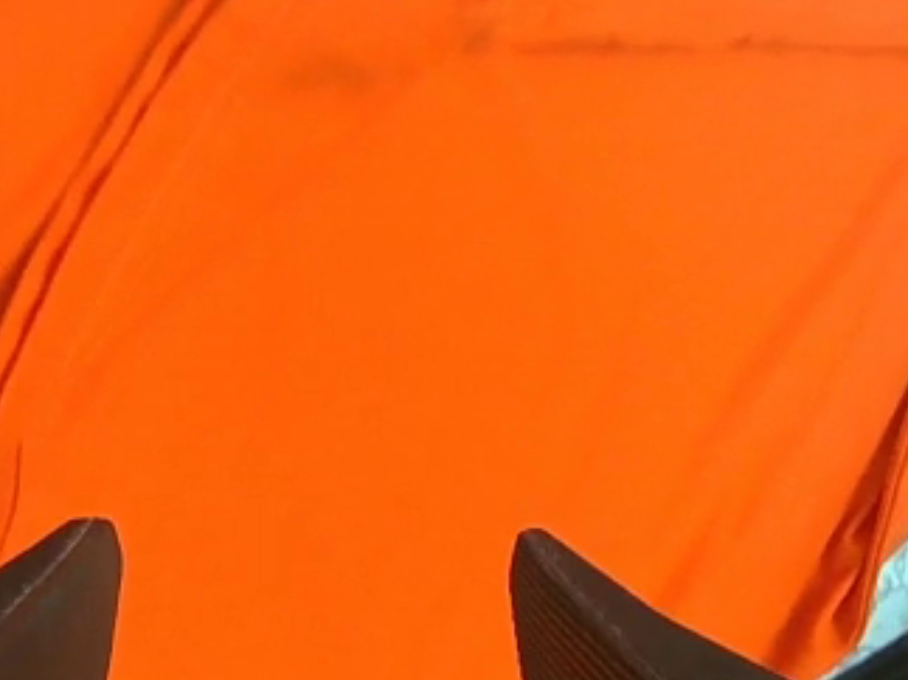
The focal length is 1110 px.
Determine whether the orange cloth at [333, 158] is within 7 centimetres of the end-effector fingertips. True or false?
False.
